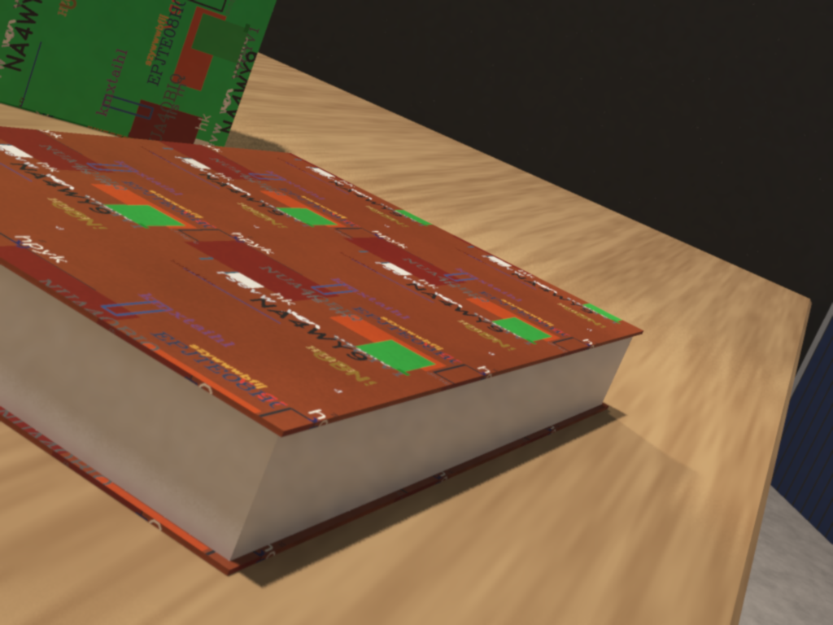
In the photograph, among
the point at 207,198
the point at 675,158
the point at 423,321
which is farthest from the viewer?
the point at 675,158

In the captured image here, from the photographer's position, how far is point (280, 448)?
17.4 centimetres

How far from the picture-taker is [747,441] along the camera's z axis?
13.97 inches

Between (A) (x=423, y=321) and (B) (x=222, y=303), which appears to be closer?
(B) (x=222, y=303)

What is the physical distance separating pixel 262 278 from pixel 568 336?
83 millimetres

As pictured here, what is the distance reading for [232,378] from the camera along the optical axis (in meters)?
0.180

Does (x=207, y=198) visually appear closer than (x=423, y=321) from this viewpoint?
No

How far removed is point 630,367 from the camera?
384 millimetres

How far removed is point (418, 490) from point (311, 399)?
0.167 ft

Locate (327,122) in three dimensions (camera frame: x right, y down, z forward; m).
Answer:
(-0.045, -0.096, 0.626)

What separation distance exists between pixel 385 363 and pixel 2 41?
8.98 inches

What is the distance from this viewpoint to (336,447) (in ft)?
0.625

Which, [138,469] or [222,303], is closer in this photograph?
[138,469]

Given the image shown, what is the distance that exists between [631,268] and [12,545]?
0.435 meters

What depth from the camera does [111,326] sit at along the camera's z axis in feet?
0.594

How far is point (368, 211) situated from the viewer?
0.332m

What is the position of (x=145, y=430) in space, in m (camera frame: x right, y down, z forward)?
(-0.040, 0.017, 0.182)

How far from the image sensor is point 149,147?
30.1 centimetres

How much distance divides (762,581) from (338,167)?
2.711m

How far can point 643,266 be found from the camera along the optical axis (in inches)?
22.95

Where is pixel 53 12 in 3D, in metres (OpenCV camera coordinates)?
(-0.113, -0.093, 0.386)

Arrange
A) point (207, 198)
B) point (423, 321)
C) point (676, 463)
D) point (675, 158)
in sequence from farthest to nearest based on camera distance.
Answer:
point (675, 158), point (676, 463), point (207, 198), point (423, 321)
